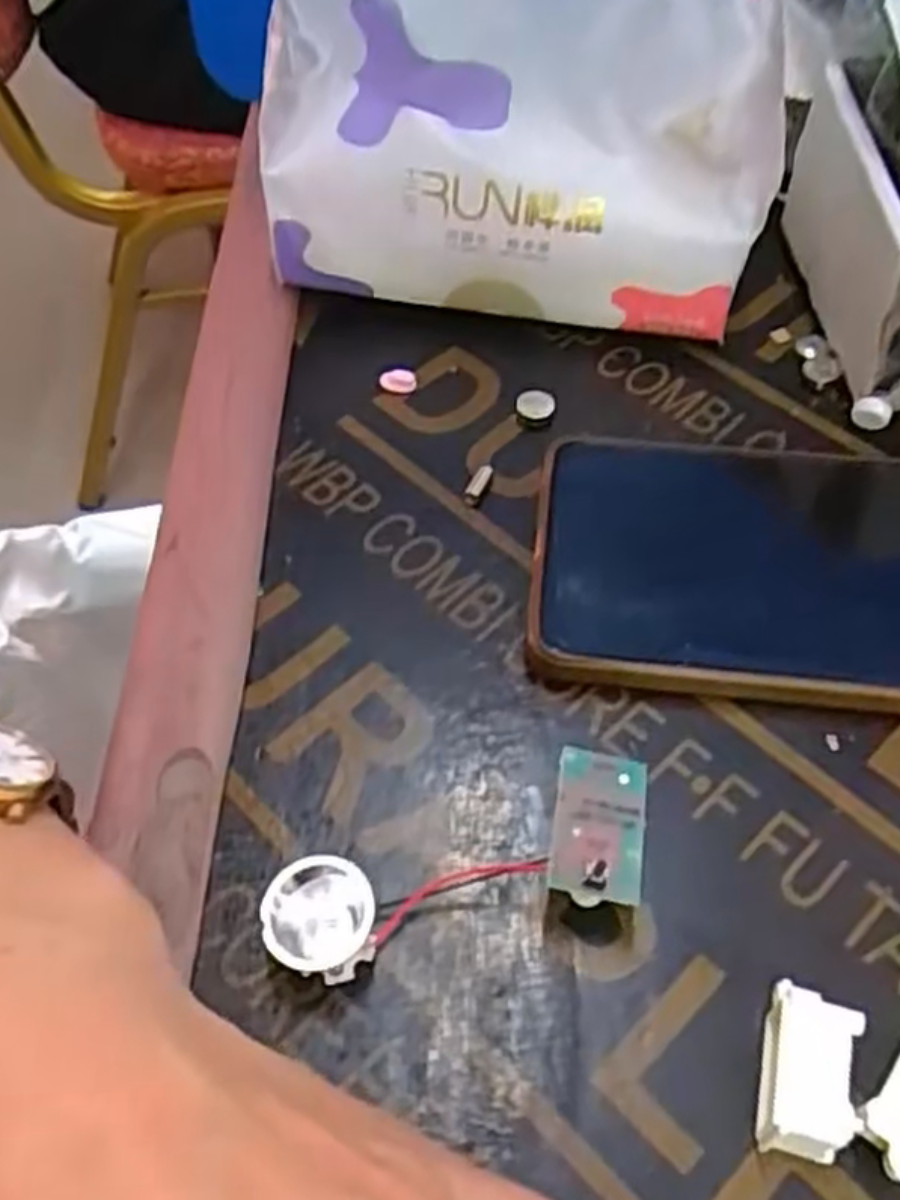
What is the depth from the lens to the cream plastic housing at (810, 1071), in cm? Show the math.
Opposite edges: (819, 993), (804, 1160)
True span parallel to the image plane ≈ 3.1 cm
Span in the image = √((819 - 804)² + (1160 - 993)²) = 168 px
Focal length ≈ 1020 px
Depth = focal length · true span / span in the image = 1020 · 3.1 / 168 = 18.8 cm
